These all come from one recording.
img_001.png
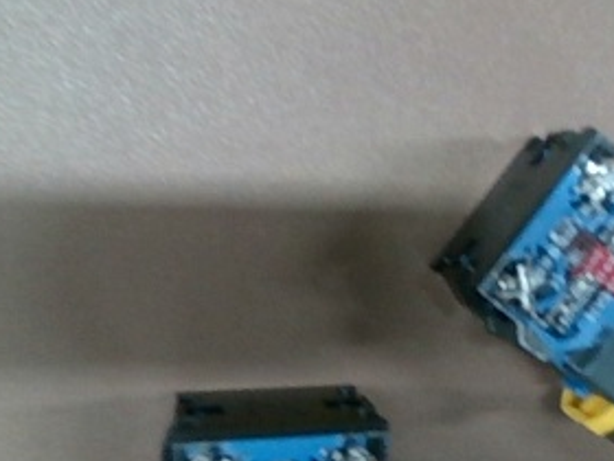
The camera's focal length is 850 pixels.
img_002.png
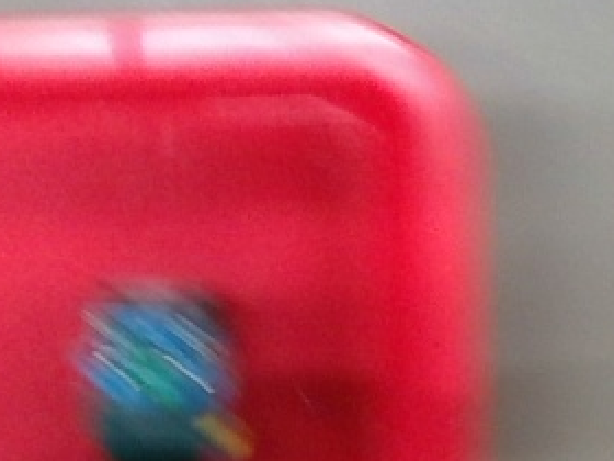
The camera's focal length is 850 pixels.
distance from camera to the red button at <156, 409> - 251 mm.
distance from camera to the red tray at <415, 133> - 232 mm.
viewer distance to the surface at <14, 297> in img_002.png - 264 mm.
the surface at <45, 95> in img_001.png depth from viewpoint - 149 mm.
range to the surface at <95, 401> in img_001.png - 156 mm.
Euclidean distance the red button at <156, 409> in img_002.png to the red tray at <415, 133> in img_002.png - 108 mm.
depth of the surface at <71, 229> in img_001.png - 152 mm.
